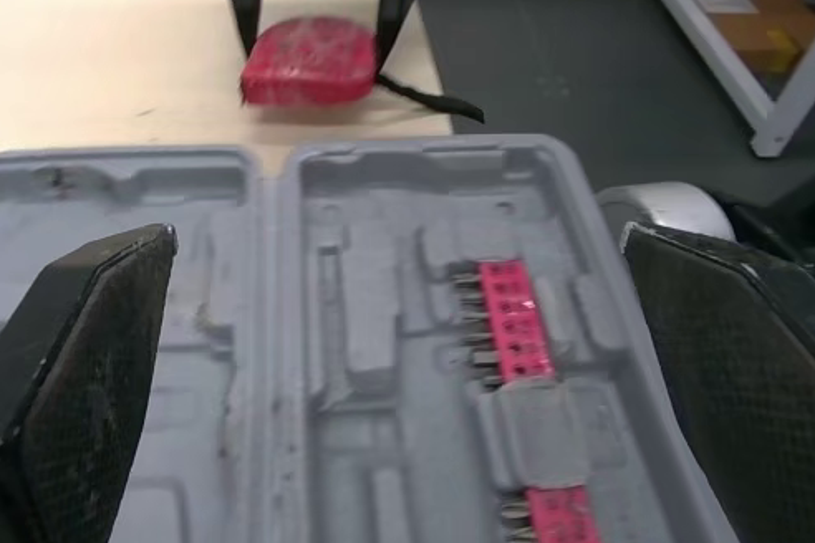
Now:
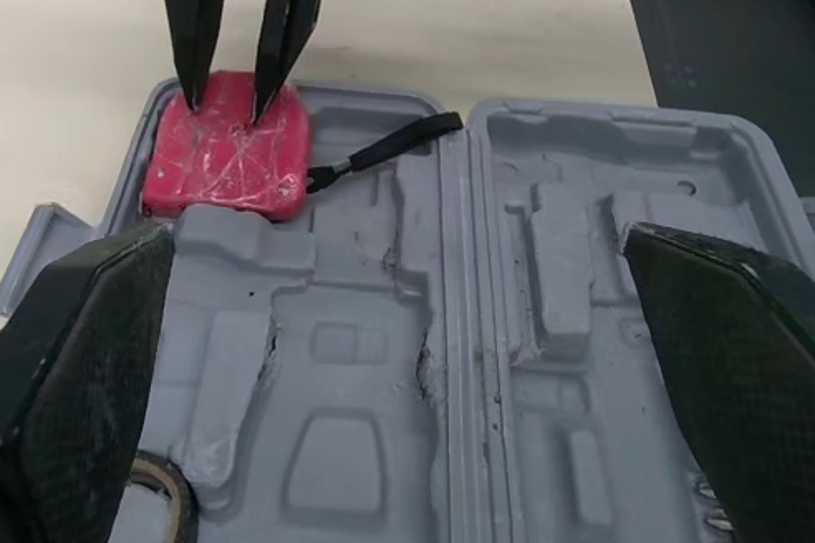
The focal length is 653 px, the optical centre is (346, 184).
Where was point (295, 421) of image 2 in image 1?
hidden
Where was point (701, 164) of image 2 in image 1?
[517, 184]
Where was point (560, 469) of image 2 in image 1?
[365, 511]
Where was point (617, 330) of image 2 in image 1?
[431, 358]
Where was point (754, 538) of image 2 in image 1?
on the gripper
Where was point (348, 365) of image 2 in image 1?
[155, 432]
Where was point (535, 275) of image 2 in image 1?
[344, 315]
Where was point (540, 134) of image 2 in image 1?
[357, 173]
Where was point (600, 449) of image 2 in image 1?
[407, 484]
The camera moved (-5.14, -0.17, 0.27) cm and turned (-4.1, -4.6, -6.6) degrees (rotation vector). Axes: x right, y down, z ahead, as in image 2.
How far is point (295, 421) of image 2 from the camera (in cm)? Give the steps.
In image 1: hidden, so can't triangulate
Estimated depth ≈ 19.6 cm
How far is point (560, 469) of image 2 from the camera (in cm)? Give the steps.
In image 1: (365, 511)
Lens distortion: small
With the camera's turn undone = (365, 511) rotated by (4.1, 4.6, 6.6) degrees = (382, 458)
Parallax in x = 382 − 560 = -178 px
Pixels from centre = 382 − 346 = 36 px
Depth = (focal length × move right − pixels from centre × move ahead) ÷ parallax = (653 × (-5.14) − 36 × 0.27) ÷ (-178) = (-3356.42 − 9.72) ÷ (-178) = -3366.14 ÷ (-178) = 18.9 cm
